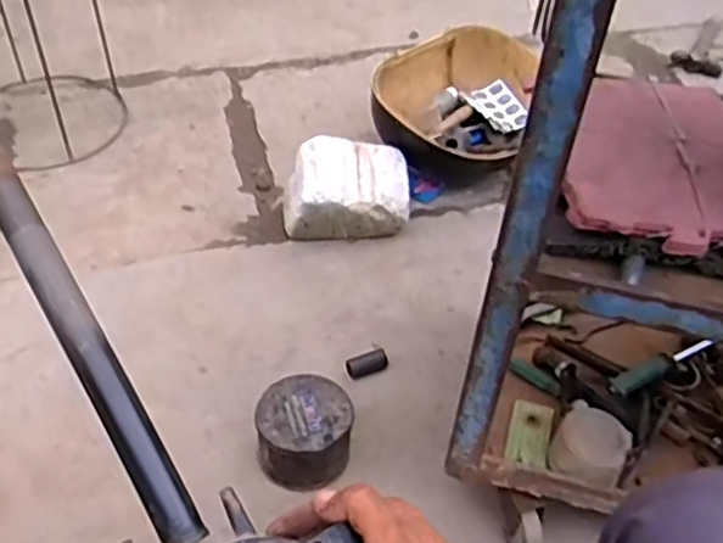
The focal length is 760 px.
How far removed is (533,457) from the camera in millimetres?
913

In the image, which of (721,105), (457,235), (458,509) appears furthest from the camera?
(457,235)

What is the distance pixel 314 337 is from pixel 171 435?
0.264m

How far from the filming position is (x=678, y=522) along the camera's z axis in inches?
16.71

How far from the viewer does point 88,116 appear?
1.609 metres

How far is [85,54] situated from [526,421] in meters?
1.398

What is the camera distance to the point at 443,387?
3.726 ft

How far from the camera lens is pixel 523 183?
61.0cm

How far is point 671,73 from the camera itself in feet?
5.900

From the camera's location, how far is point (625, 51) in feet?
5.885

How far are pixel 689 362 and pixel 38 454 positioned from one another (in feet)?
2.890

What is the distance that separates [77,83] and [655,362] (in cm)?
135.1

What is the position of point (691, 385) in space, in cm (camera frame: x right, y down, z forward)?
(43.6, 15.0, 99.7)

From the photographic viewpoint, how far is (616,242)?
71.4 centimetres

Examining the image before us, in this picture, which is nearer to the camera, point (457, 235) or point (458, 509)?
point (458, 509)

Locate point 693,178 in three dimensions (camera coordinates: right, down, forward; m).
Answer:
(0.332, -0.093, 0.757)

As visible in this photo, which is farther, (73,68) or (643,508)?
(73,68)

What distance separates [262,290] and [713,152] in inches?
28.67

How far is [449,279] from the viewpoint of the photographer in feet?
4.216

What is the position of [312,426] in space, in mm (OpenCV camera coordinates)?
(-64, 201, 978)

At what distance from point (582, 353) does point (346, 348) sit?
364 millimetres

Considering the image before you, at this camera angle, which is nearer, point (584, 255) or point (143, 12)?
point (584, 255)

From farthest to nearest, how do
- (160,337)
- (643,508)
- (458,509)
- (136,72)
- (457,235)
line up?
(136,72)
(457,235)
(160,337)
(458,509)
(643,508)
